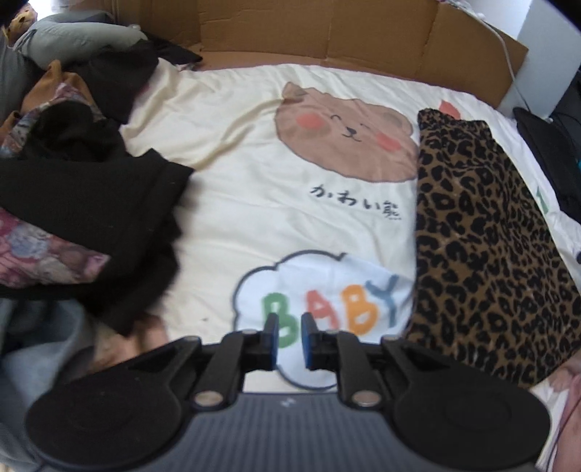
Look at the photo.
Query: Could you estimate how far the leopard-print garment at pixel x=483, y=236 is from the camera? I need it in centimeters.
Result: 25.0 cm
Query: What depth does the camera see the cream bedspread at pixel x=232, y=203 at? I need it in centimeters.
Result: 26.4 cm
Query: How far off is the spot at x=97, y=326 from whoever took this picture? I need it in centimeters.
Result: 19.2 cm
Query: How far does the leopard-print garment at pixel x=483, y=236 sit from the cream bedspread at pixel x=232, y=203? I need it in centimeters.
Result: 28.4 cm
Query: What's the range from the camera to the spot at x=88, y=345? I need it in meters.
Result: 0.178 m
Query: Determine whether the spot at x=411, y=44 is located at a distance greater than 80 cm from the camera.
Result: nope
